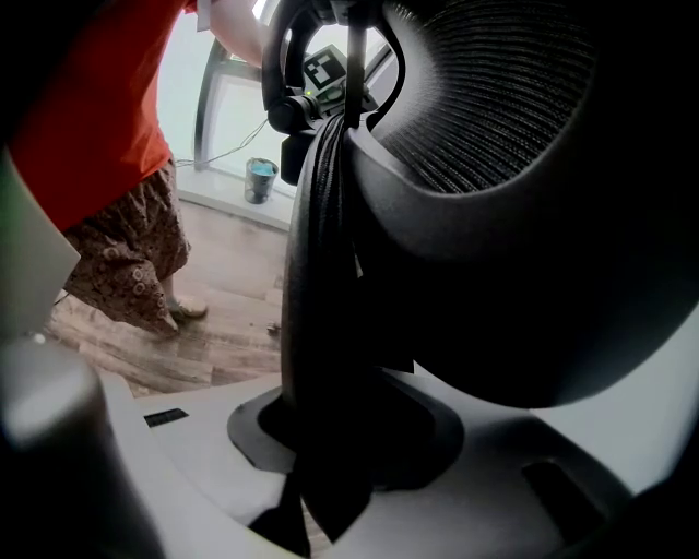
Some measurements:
Taking depth into account, point x=264, y=152 and point x=216, y=384 are 62.4 inches apart.
Point x=224, y=368 sits 25.1 inches from the camera.
The 3D distance between point x=224, y=368 and point x=222, y=233 comes to 33.7 inches.
Of point x=264, y=152 and point x=213, y=354, the more distant from the viewpoint is point x=264, y=152.
The range from the camera to point x=250, y=199 is 42.0 inches.
Along the camera's viewing axis, point x=216, y=384 is 22.8 inches out.
From the lens, point x=222, y=233 is about 37.2 inches away.
The range from the camera to point x=262, y=260 is 40.8 inches.
